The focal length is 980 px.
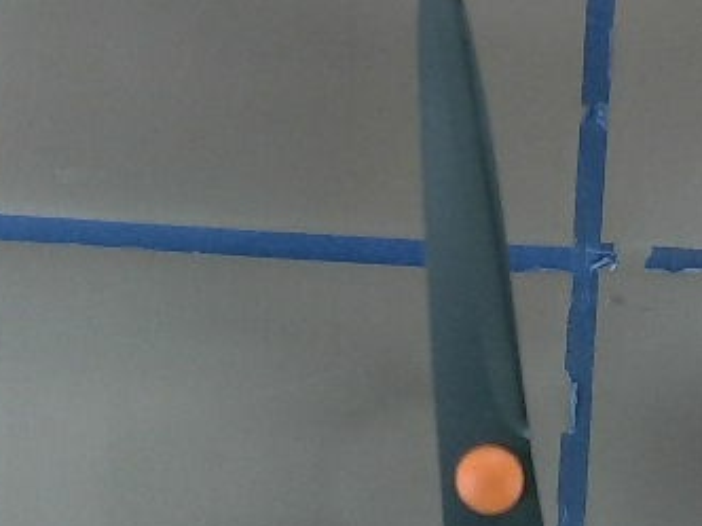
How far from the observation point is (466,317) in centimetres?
15.2

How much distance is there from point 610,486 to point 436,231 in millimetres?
219

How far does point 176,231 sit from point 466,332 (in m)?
0.24

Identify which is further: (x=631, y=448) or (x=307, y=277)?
(x=307, y=277)

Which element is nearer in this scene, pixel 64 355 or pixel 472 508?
pixel 472 508

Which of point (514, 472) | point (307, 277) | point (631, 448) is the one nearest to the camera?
point (514, 472)

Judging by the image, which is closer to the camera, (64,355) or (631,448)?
(631,448)

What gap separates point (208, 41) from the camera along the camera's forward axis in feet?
1.24

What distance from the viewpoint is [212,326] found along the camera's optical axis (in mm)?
368

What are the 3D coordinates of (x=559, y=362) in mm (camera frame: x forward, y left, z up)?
(348, -75, -36)

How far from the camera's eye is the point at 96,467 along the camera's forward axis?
0.37 metres

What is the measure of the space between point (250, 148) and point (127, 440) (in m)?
0.12

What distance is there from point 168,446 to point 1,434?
6.5cm

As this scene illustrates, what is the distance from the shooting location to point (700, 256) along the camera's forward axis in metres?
0.34

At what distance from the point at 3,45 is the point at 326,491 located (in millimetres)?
210

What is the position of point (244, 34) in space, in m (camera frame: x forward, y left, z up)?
(0.375, 0.040, 0.086)

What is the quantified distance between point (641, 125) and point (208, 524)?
8.51 inches

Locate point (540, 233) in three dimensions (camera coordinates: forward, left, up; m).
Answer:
(0.353, -0.069, 0.011)

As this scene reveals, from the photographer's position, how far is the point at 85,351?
37.4 cm

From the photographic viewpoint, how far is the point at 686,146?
0.35m

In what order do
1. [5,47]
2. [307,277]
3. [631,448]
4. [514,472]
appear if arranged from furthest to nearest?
[5,47], [307,277], [631,448], [514,472]

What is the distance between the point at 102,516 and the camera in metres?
0.37

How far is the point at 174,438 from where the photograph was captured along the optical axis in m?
0.37
